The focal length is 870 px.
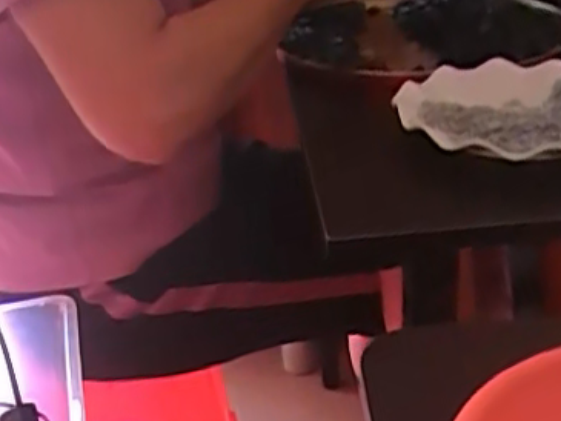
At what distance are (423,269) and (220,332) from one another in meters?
0.392

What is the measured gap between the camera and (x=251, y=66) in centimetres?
68.1

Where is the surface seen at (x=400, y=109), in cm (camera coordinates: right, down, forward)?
(9.1, -7.6, 65.9)

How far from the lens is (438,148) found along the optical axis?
0.608 metres

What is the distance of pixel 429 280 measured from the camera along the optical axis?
570mm

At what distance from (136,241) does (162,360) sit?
13.6cm

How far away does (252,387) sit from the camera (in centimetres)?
164.0

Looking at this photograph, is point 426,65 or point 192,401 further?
point 192,401

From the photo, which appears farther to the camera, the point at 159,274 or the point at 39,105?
the point at 159,274

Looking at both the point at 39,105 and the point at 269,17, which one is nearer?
the point at 39,105

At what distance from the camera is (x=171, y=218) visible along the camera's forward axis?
2.676 feet

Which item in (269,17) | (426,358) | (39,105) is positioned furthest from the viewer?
(269,17)

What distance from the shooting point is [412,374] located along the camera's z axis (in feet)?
1.362

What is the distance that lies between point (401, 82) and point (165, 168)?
0.212m

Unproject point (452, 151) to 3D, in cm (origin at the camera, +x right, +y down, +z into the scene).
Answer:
(12.0, -4.1, 60.8)

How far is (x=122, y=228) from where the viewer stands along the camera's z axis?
0.819 metres

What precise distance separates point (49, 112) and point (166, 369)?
1.088 feet

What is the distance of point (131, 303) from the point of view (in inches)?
33.11

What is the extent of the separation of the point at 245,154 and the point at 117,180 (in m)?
0.285

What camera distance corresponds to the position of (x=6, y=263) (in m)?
0.842

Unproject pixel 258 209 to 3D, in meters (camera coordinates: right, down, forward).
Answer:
(-0.029, -0.001, 1.183)

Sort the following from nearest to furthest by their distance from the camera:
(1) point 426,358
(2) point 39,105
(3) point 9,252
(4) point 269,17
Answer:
(1) point 426,358, (2) point 39,105, (4) point 269,17, (3) point 9,252

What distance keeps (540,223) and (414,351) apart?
17.0 centimetres
